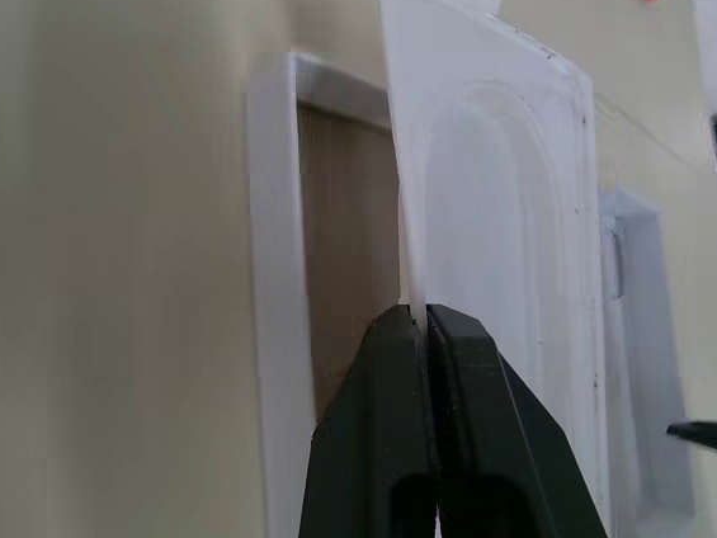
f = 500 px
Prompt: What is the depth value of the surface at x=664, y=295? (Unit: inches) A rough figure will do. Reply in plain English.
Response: The surface at x=664, y=295 lies at roughly 13 in from the camera.

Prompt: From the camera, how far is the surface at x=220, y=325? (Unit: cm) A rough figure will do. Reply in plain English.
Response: From the viewpoint of this photo, the surface at x=220, y=325 is 13 cm away.

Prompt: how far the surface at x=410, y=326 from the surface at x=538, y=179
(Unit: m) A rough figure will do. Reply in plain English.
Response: The surface at x=410, y=326 and the surface at x=538, y=179 are 0.11 m apart.

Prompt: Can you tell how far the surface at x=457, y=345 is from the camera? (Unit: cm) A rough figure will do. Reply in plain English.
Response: The distance between the lens and the surface at x=457, y=345 is 7 cm.

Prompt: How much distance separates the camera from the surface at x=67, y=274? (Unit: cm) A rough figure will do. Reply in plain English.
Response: Measured from the camera, the surface at x=67, y=274 is 11 cm away.

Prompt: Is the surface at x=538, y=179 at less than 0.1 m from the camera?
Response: no

